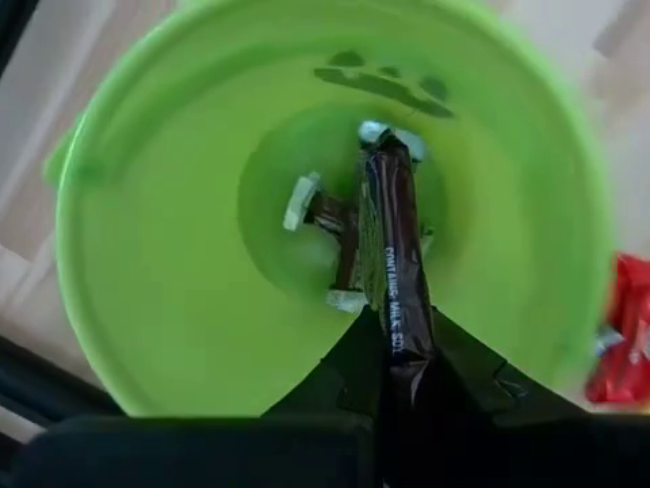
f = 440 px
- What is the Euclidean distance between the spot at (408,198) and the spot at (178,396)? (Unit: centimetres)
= 9.7
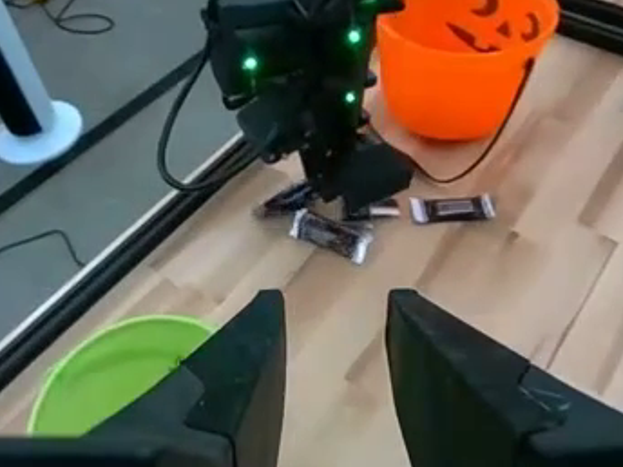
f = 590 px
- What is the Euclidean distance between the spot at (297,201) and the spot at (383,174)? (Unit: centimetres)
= 13.4
